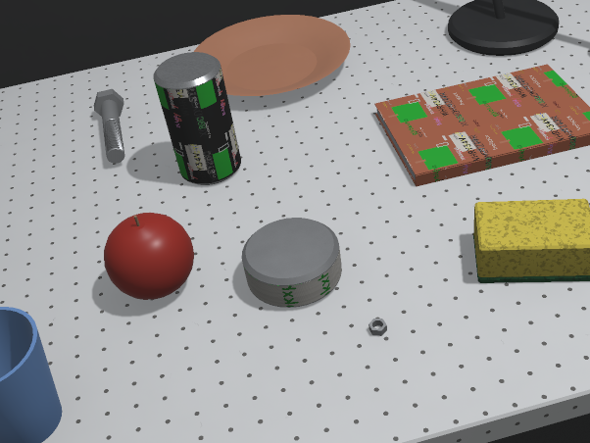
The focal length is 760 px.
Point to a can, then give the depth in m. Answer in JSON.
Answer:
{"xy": [292, 262], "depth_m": 0.641}

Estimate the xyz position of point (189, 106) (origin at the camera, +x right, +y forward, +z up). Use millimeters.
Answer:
(-100, 731, 110)

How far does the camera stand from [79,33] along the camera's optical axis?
1.294 meters

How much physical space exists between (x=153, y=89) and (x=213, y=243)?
0.318m

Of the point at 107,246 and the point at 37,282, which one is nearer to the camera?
the point at 107,246

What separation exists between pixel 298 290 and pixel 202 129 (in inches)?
8.28

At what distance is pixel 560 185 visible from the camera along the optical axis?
0.725 metres

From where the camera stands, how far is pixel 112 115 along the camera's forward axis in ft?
2.891

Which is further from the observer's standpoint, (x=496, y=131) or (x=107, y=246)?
(x=496, y=131)

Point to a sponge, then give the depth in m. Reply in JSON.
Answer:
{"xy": [535, 241], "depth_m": 0.614}

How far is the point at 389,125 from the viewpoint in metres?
0.811

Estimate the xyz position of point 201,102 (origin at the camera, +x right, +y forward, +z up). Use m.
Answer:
(-0.089, 0.731, 0.113)

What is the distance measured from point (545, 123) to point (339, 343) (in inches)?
13.43

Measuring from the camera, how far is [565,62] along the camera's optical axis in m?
0.890

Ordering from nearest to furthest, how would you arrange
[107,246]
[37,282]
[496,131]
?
[107,246]
[37,282]
[496,131]

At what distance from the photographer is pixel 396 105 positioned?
840 mm

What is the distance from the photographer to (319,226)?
26.40 inches

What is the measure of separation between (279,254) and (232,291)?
0.193 ft

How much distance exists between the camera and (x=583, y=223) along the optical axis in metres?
0.622

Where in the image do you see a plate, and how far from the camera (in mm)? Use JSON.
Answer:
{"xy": [276, 53], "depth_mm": 986}
